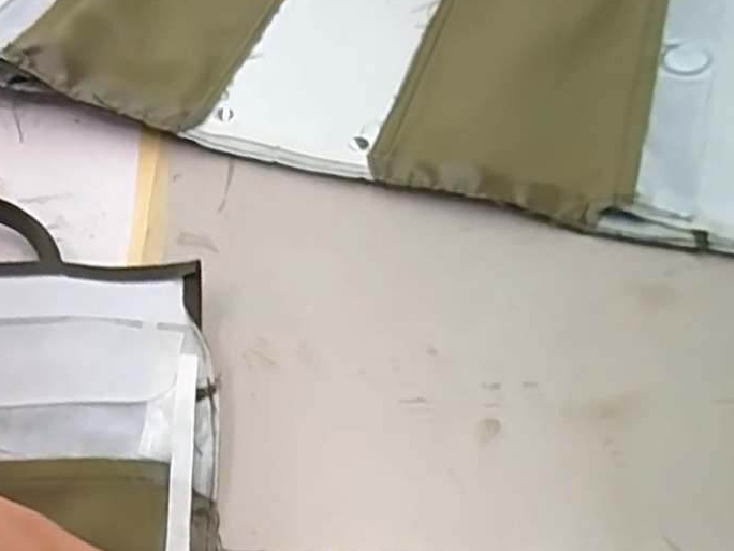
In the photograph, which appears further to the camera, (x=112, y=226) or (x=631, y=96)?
(x=631, y=96)

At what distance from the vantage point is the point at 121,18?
1.440 ft

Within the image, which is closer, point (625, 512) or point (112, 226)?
point (625, 512)

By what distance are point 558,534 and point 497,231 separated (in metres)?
0.15

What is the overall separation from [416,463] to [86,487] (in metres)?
0.12

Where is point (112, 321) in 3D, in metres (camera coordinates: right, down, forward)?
(-0.106, 0.019, 0.296)

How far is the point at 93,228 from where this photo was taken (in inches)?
13.91

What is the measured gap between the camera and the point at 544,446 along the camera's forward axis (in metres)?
0.29

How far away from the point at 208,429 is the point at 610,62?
30.9 cm

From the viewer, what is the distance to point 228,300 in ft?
1.07

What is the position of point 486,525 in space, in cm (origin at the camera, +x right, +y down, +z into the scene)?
(4.1, 8.9, 26.5)

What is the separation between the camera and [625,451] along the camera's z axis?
0.29 m

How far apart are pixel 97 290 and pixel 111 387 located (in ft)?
0.17

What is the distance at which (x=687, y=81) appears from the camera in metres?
0.43

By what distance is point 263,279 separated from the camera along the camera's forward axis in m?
0.34

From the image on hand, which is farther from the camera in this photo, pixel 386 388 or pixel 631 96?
pixel 631 96

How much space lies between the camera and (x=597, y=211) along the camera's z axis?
37.4cm

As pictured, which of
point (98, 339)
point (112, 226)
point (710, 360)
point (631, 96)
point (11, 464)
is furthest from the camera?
point (631, 96)

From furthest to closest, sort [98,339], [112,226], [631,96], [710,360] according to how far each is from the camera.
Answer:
1. [631,96]
2. [112,226]
3. [710,360]
4. [98,339]

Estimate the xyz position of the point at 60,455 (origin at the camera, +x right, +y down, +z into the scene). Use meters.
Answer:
(-0.114, 0.066, 0.256)

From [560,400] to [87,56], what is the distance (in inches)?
11.89

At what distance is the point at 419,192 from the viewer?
1.235 ft

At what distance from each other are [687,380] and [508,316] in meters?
0.07
